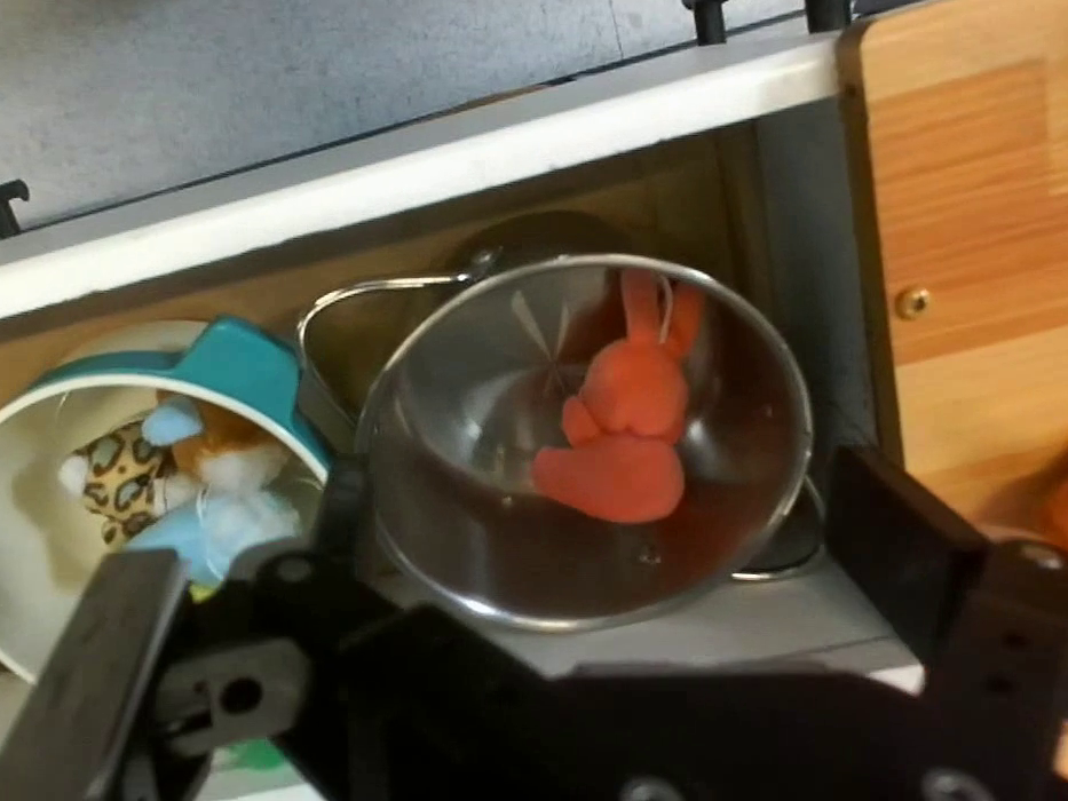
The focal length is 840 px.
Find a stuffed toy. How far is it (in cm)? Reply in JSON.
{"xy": [124, 478], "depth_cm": 27.0}
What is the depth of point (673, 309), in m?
0.247
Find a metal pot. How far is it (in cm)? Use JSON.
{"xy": [540, 568], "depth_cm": 27.7}
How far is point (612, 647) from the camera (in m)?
0.262
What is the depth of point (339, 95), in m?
0.732
